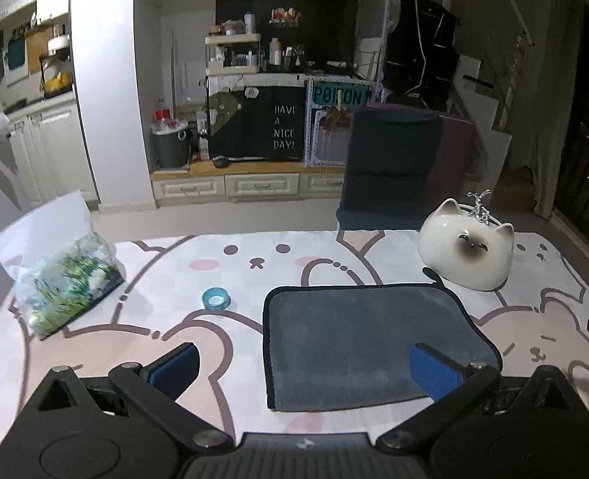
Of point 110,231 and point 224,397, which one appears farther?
point 110,231

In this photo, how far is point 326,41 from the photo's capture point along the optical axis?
76.01 inches

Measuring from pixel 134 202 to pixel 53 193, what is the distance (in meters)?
0.728

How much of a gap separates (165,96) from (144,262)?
6.513 ft

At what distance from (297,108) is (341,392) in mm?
1855

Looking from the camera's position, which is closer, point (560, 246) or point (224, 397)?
point (224, 397)

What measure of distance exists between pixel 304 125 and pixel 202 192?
0.795m

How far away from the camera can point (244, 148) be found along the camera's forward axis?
2024mm

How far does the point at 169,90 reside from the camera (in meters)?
2.010

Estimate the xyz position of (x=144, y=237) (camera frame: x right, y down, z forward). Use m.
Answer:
(-0.923, -0.027, 1.819)

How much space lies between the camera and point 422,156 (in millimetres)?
1173

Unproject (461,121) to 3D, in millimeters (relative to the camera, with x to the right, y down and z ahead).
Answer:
(1011, -751, 1681)

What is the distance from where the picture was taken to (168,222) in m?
1.940

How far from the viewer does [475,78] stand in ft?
5.567

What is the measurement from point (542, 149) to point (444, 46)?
1.557 meters

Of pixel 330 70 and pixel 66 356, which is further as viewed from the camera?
pixel 330 70

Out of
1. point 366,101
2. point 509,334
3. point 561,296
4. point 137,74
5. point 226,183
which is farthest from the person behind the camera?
point 226,183

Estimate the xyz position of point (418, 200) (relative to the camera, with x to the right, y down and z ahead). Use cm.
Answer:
(52.9, -17.4, 130.2)

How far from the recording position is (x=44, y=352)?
0.333 meters

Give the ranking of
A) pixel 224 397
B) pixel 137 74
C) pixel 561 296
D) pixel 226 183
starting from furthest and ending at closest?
pixel 226 183 > pixel 137 74 > pixel 561 296 > pixel 224 397

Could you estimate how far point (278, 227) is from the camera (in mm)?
1914

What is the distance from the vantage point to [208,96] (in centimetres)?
180.3

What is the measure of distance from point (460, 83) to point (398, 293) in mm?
1946
